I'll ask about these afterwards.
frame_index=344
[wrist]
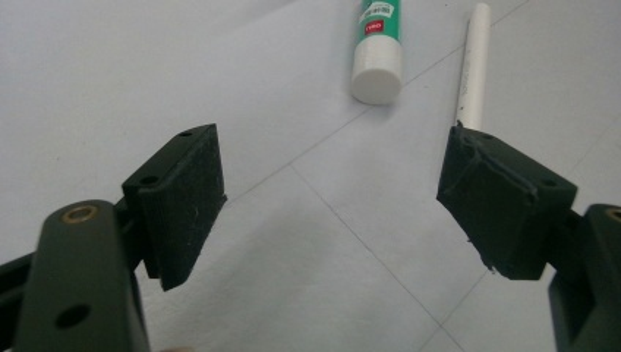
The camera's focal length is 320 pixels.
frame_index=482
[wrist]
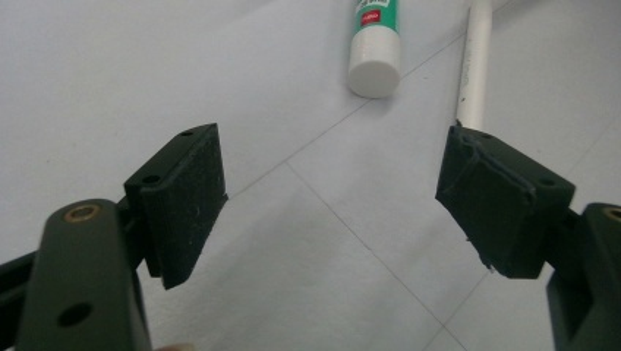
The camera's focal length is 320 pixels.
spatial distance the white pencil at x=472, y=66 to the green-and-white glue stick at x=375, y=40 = 0.057 m.
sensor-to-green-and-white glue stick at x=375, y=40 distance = 0.153 m.
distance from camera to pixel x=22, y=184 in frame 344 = 0.137 m.
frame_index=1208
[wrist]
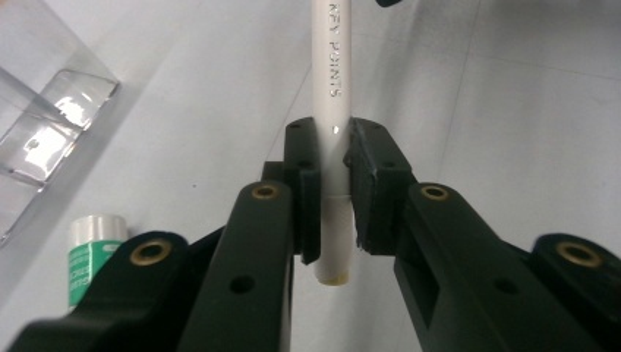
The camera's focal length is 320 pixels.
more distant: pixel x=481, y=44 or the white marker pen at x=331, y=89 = Pixel x=481, y=44.
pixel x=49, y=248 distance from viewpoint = 0.174 m.
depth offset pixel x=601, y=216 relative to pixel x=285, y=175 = 0.068 m.
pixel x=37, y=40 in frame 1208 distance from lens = 0.168 m.
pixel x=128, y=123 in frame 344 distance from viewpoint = 0.157 m.
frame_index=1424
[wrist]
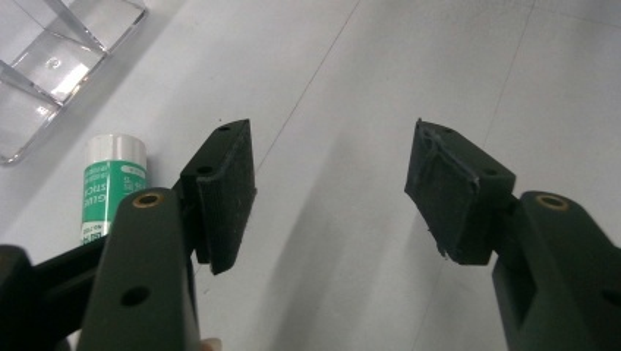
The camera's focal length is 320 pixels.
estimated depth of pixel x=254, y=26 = 0.192 m.
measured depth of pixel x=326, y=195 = 0.146 m.
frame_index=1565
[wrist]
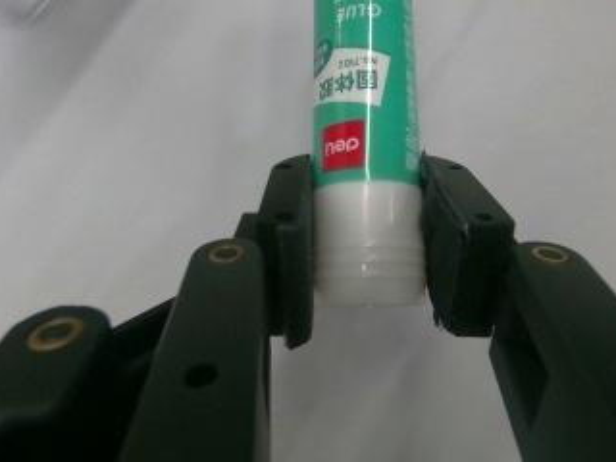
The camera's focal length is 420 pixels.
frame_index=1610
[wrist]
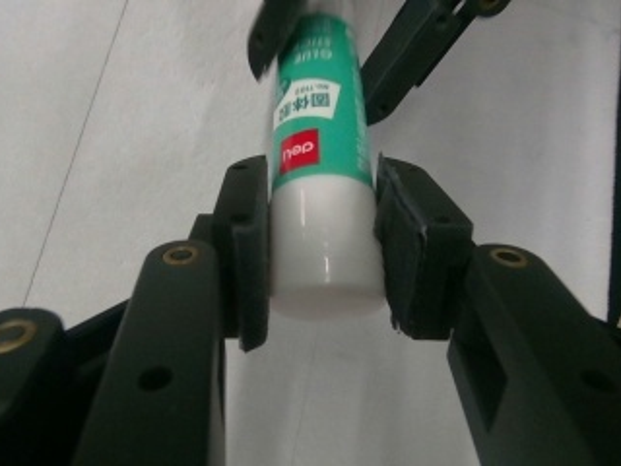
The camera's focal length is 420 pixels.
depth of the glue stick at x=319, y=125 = 0.084 m.
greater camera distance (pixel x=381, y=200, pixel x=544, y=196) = Pixel x=544, y=196.
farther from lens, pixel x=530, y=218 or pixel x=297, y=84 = Pixel x=530, y=218.
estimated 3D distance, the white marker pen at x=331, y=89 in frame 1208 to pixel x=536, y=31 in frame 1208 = 0.186 m.
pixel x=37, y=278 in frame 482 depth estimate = 0.054 m.
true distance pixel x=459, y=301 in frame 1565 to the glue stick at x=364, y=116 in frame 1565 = 0.038 m.
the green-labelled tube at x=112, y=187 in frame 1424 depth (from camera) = 0.132 m.
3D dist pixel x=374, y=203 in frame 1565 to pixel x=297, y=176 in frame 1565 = 0.017 m.
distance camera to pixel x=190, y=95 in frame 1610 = 0.147 m.
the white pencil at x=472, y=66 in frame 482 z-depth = 0.169 m.
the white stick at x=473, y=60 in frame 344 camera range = 0.182 m.
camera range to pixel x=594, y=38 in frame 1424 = 0.164 m.
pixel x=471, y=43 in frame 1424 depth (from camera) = 0.171 m.
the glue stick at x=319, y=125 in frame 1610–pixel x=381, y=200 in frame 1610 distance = 0.020 m.
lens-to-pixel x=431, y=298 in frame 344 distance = 0.124 m.
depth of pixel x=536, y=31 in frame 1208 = 0.198 m.
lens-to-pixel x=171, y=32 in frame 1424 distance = 0.198 m.
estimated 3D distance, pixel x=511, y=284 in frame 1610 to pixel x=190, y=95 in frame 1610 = 0.124 m.
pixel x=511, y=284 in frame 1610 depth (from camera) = 0.061 m.
